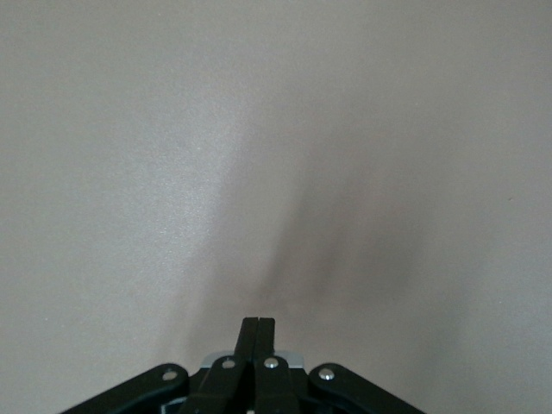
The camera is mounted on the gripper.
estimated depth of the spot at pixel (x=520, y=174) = 19.6 centimetres
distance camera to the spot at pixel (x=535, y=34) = 19.3 centimetres
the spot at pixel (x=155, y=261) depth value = 18.7 centimetres
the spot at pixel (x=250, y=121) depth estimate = 18.7 centimetres
